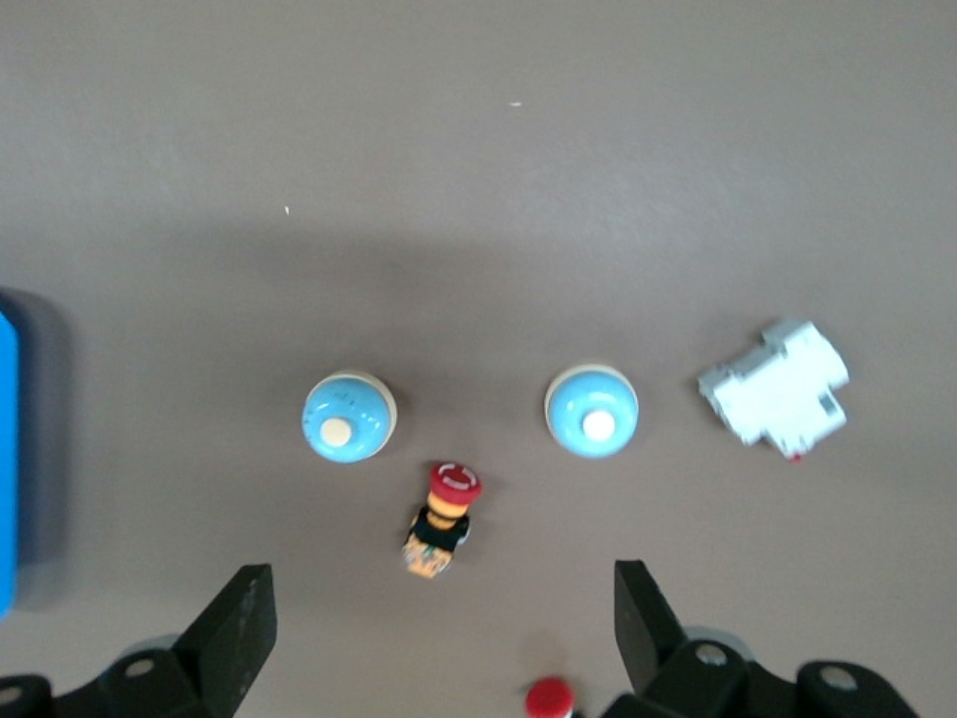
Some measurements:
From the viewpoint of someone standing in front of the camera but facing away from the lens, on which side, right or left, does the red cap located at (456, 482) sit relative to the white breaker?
Left
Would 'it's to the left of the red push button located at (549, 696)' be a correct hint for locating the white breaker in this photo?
No
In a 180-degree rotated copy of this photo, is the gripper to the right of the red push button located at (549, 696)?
Yes
